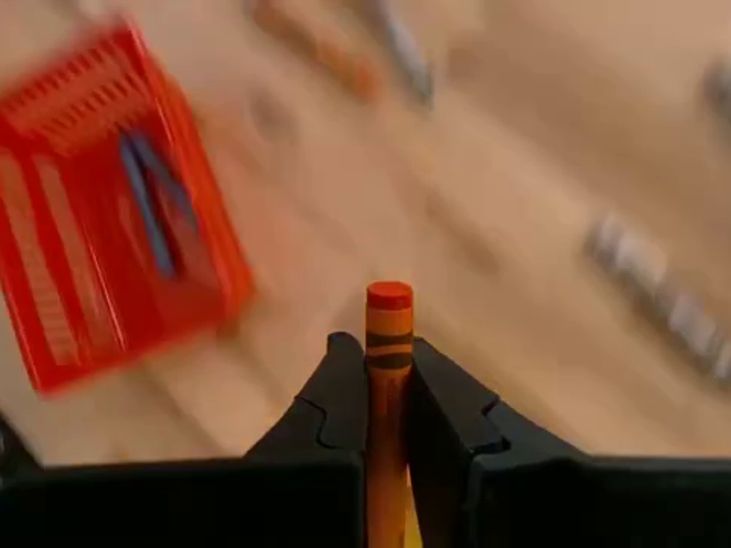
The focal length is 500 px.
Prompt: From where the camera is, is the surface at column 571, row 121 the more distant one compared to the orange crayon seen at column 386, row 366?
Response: Yes.

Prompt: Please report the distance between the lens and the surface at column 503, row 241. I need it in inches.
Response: Looks like 9.5 in.

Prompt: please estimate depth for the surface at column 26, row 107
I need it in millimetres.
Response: 250 mm from the camera.

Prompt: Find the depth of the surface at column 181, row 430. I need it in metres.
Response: 0.273 m from the camera.

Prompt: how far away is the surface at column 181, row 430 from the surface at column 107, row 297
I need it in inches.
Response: Somewhere around 3.5 in.

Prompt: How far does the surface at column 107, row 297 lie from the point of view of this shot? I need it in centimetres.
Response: I'd estimate 28.1 cm.

